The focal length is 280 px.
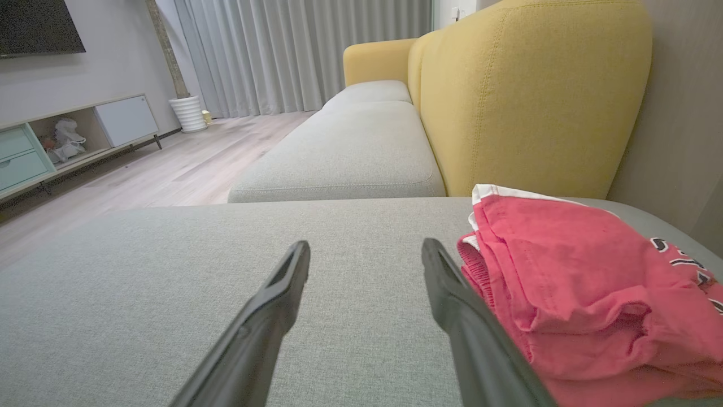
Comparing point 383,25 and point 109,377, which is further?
point 383,25

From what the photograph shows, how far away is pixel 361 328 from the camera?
25.5cm

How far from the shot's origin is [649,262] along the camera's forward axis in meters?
0.21

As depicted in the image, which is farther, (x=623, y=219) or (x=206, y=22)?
(x=206, y=22)

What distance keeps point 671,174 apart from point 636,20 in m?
0.25

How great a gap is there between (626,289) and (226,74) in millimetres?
4452

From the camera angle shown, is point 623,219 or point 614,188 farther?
point 614,188

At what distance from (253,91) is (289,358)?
13.784ft

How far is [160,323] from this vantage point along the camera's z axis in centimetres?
28.2

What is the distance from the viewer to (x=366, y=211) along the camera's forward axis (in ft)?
1.47

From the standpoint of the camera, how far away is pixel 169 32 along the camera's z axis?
312.9 cm

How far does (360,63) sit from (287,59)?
1357 millimetres

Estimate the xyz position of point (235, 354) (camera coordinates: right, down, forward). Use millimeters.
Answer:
(-28, 29, 62)

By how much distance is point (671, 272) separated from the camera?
205 millimetres

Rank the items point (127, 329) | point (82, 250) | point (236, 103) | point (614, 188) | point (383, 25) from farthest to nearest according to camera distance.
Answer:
point (236, 103) > point (383, 25) > point (614, 188) > point (82, 250) > point (127, 329)

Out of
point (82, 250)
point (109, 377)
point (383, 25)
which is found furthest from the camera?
point (383, 25)

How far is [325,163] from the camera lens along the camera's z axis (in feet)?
2.39

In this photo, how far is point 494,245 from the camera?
21.8cm

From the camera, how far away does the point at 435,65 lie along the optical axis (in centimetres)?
94.6

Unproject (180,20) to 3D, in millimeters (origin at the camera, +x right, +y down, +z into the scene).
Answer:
(-2245, -2539, 3311)

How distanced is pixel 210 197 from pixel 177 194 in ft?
0.81

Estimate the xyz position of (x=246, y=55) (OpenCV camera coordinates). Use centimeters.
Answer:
(-146.7, -217.0, 347.6)

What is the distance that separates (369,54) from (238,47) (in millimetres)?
1960
